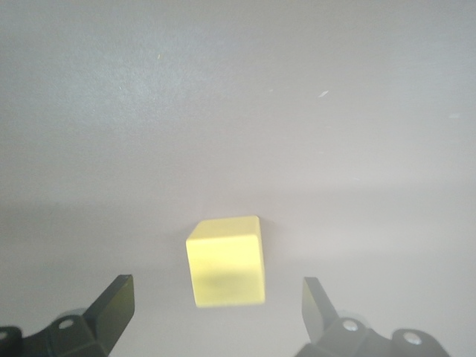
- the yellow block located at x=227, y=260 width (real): 2 inches
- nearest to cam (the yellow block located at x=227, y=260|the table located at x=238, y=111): the yellow block
